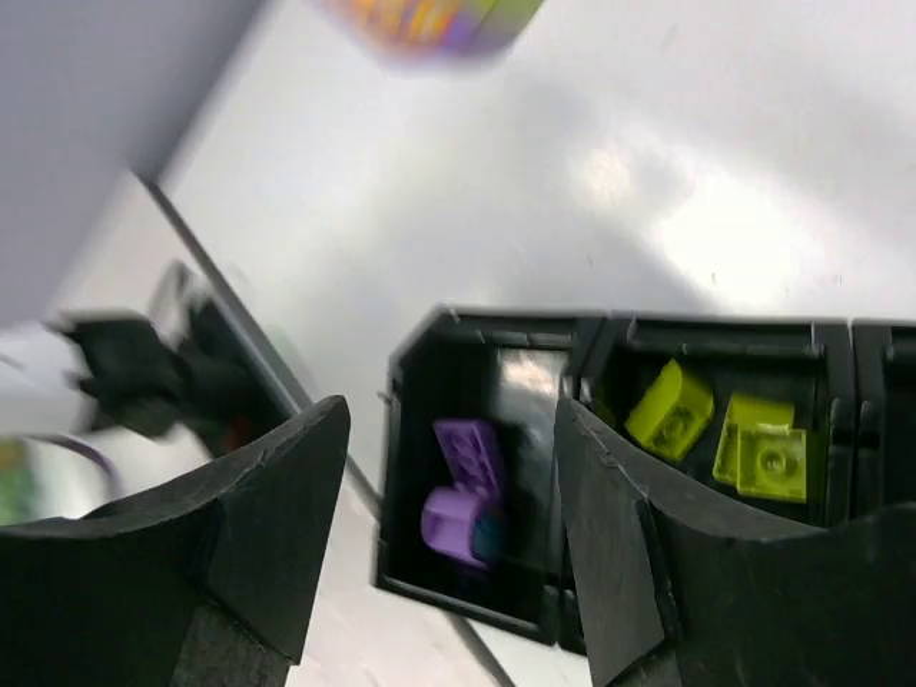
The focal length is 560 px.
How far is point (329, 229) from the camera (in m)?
0.49
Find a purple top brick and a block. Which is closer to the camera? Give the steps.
Purple top brick: at (468, 444), depth: about 37.5 cm
Block: at (669, 418), depth: about 31.3 cm
Compare the depths: 31.3 < 37.5
Answer: block
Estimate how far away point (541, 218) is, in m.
0.39
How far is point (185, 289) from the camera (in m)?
0.56
